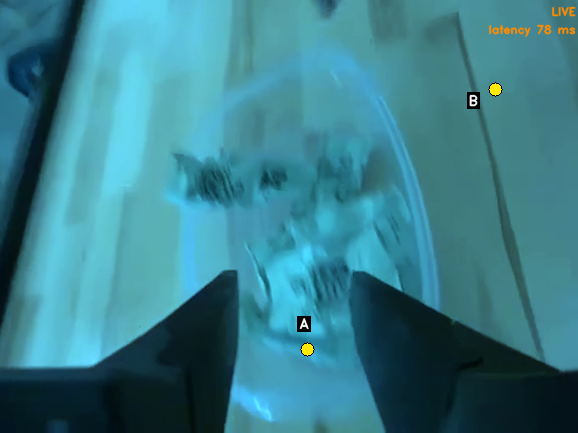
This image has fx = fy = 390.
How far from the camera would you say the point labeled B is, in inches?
approximately 7.0 in
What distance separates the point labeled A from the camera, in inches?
approximately 5.7 in
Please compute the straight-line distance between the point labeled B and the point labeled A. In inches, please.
approximately 5.5 in
